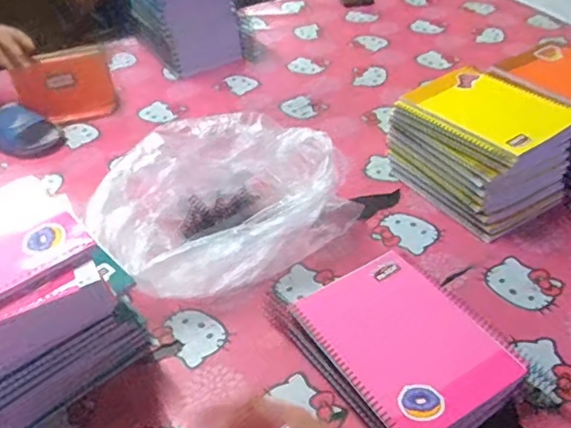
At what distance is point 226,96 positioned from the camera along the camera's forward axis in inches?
43.73

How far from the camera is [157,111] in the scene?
1.059 meters

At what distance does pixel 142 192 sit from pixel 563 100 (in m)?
0.608

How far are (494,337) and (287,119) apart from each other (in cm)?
57.2

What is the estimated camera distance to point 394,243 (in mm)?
770

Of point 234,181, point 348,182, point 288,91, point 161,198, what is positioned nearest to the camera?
point 161,198

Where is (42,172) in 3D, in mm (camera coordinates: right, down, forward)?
(-404, -69, 941)

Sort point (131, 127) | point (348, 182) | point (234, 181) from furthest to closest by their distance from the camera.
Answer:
point (131, 127) → point (348, 182) → point (234, 181)

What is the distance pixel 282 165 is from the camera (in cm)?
76.8

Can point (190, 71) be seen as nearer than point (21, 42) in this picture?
No

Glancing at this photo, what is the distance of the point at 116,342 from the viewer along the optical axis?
0.590 meters

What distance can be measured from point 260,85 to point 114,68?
0.341m

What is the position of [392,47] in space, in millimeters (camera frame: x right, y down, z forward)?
(241, -375, 1274)

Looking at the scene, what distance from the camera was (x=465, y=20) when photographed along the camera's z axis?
1.447 m

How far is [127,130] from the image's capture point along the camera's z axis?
102.4cm

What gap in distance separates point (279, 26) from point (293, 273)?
0.806m

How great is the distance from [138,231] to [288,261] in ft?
0.639

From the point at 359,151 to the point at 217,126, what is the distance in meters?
0.275

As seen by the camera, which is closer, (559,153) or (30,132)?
(559,153)

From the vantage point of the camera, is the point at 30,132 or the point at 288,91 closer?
the point at 30,132

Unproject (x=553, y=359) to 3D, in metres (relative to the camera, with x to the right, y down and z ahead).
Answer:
(0.293, 0.159, 0.620)

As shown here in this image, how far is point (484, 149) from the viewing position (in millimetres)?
730

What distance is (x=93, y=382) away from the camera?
24.37 inches
